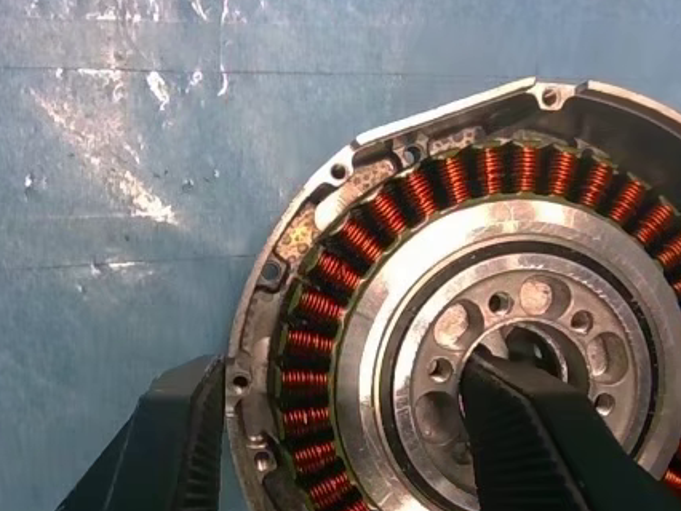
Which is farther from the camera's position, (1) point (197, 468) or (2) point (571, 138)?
(2) point (571, 138)

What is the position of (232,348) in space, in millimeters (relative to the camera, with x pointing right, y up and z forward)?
(-19, -16, 109)

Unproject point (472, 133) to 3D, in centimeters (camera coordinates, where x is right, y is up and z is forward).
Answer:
(2.3, 2.1, 11.7)

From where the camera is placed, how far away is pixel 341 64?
13.7cm

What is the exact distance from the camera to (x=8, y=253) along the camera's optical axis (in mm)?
114

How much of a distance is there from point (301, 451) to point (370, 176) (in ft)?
0.17

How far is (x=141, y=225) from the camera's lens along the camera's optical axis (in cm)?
12.1

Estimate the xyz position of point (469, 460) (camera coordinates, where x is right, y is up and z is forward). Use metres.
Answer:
(0.022, -0.036, 0.109)

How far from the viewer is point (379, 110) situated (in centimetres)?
13.8

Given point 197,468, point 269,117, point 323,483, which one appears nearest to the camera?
point 197,468

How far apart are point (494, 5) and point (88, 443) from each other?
0.431 ft

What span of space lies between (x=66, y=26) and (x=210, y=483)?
9.3 cm

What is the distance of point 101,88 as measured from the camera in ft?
0.40

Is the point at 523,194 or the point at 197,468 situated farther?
the point at 523,194

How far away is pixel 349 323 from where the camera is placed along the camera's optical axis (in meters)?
0.11

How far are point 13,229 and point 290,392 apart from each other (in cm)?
6.1

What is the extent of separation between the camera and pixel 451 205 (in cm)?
11.3

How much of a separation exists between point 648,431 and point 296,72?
96 millimetres

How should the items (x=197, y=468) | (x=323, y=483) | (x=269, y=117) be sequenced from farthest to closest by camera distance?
(x=269, y=117), (x=323, y=483), (x=197, y=468)

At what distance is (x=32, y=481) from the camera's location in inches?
4.37

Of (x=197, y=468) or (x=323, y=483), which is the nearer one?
(x=197, y=468)

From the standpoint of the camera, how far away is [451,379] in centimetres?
10.9

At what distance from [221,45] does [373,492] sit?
0.301ft
